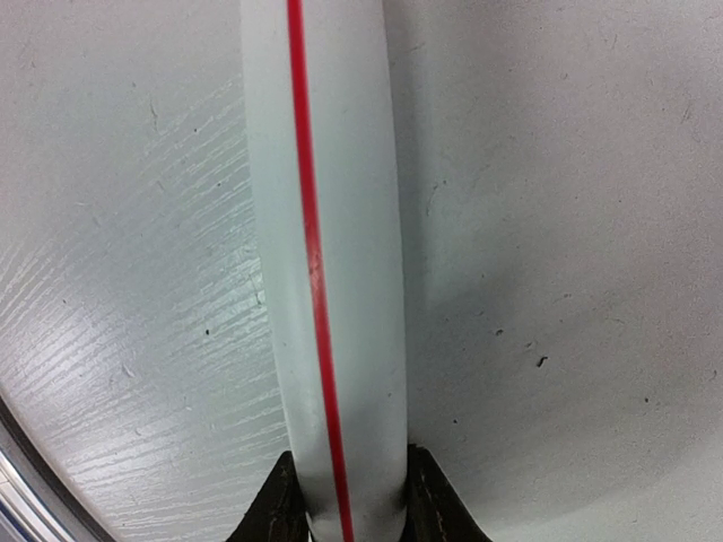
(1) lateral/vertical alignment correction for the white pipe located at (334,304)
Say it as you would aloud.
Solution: Six millimetres to the left, then fifty-one millimetres up.
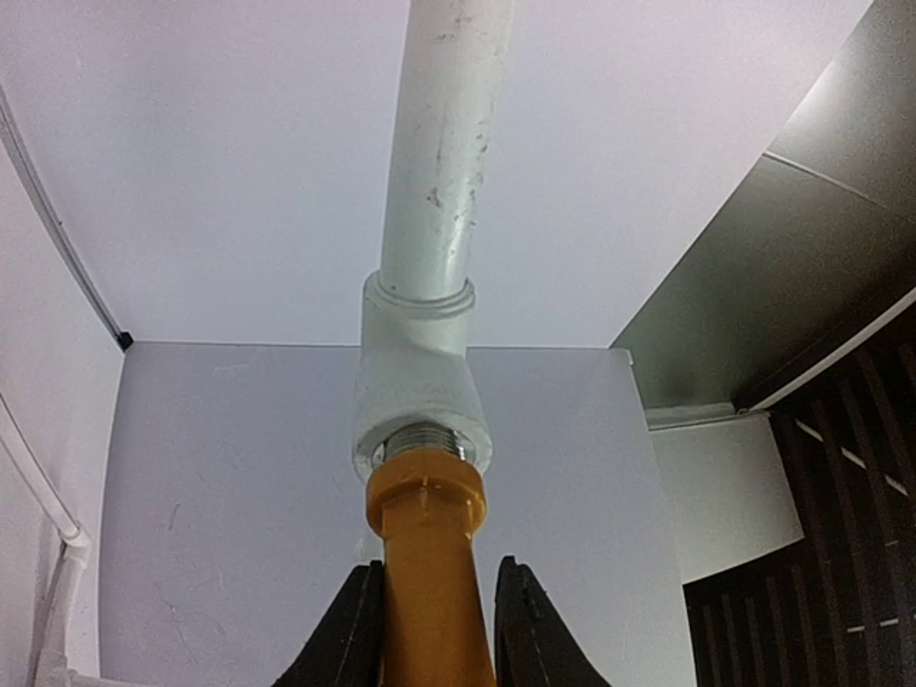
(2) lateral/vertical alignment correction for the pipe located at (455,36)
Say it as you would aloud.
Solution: Two millimetres to the right, then one hundred seven millimetres up.
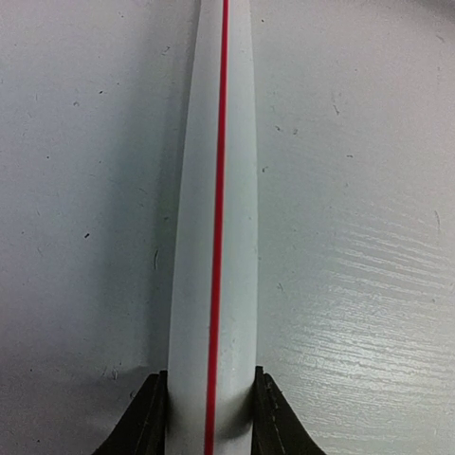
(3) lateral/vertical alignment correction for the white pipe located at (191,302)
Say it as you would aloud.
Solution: Seven millimetres to the left, then twenty millimetres up.
